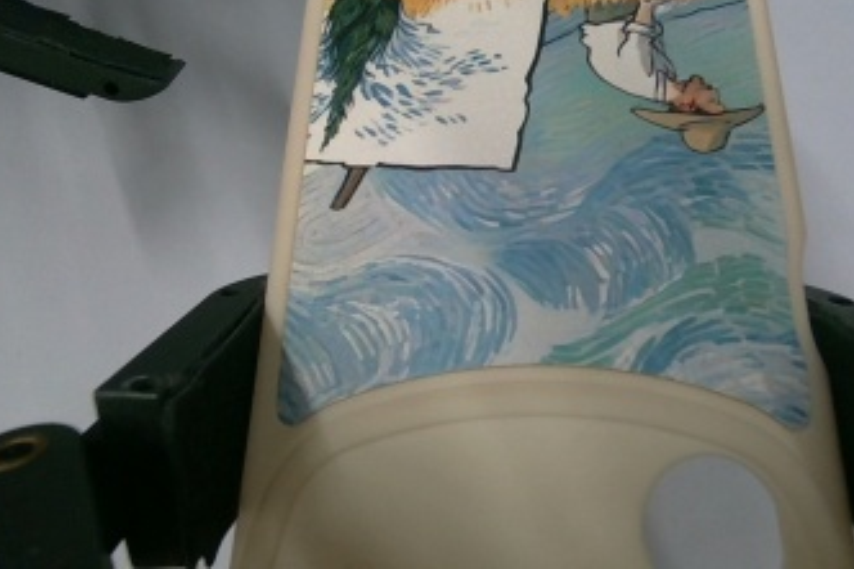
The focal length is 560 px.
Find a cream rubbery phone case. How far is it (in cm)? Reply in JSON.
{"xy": [538, 341], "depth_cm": 6.9}
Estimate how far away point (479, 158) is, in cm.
7.4
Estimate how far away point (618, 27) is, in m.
0.078
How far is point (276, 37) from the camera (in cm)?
19.7
